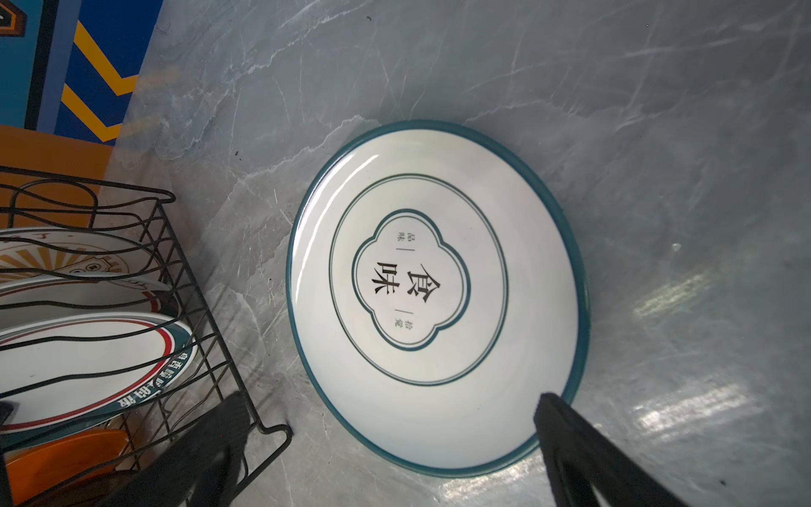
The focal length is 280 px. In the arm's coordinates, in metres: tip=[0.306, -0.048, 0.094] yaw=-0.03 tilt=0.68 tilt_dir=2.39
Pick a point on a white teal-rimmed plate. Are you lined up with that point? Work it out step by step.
White teal-rimmed plate: pixel (437, 300)
Where the gripper would land if lowered vertically: (461, 337)
Offset right in the picture ≈ -0.015 m
Offset up in the picture ≈ 0.018 m
Picture right, in the arm's axes = (cos(yaw), sin(yaw)) = (cos(-0.03), sin(-0.03)) = (1.000, -0.030)
Picture up, in the arm's axes = (-sin(yaw), cos(yaw)) = (0.030, 1.000)
Move = offset right × picture right + offset up × picture up = -0.015 × (1.000, -0.030) + 0.018 × (0.030, 1.000) = (-0.014, 0.018) m
Target = tip + move = (0.306, -0.048) + (-0.014, 0.018) = (0.292, -0.030) m
Length of the move = √((-0.014)² + 0.018²) = 0.023 m
Lined up (within 0.02 m)? 0.023 ≥ 0.02, so no
